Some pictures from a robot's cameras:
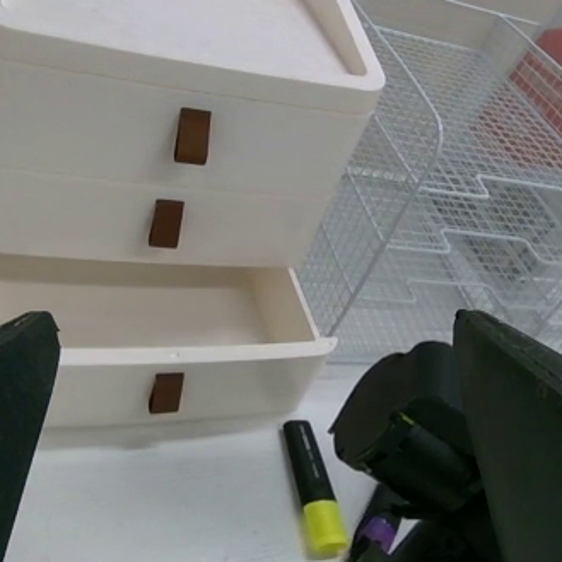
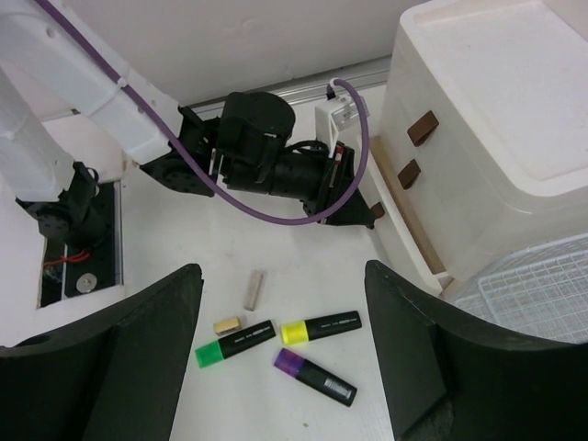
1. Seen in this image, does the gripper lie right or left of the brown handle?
Left.
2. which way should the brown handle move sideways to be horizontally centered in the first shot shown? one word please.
Right.
